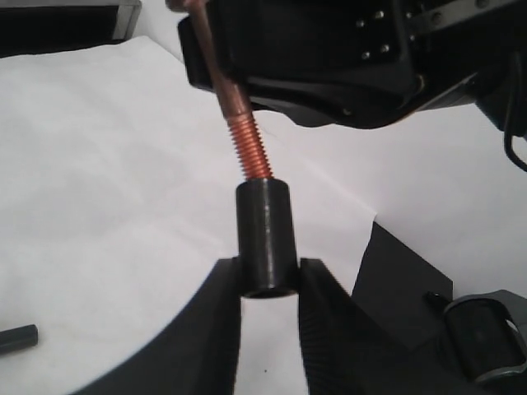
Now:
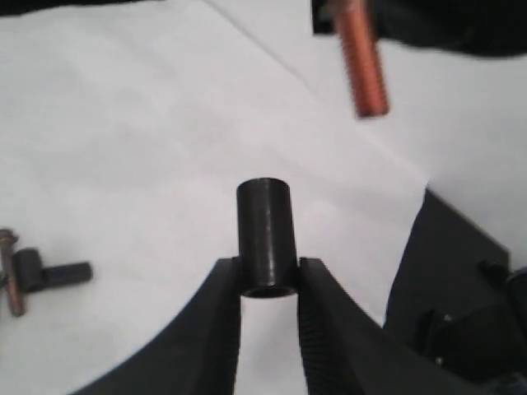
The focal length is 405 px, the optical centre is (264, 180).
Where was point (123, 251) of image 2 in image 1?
[71, 311]
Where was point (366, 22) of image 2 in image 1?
moved
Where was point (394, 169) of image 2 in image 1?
[342, 207]
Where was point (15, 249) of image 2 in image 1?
out of view
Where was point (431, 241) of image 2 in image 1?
[380, 274]
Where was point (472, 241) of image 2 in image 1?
[418, 271]
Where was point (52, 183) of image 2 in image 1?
out of view
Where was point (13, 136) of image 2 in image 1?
out of view
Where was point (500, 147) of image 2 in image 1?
[435, 181]
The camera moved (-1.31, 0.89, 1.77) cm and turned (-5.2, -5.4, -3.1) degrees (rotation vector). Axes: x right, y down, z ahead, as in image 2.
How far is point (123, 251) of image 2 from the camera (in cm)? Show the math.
Match in image 1: (71, 311)
Lens distortion: small
Without the rotation = (71, 311) rotated by (5.2, 5.4, 3.1) degrees = (114, 258)
Shift in x = 114 - 123 = -9 px, too small to triangulate
Estimated depth ≈ 35.1 cm
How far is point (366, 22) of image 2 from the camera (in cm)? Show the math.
Match in image 1: it moved, so can't triangulate
Estimated depth ≈ 17.1 cm
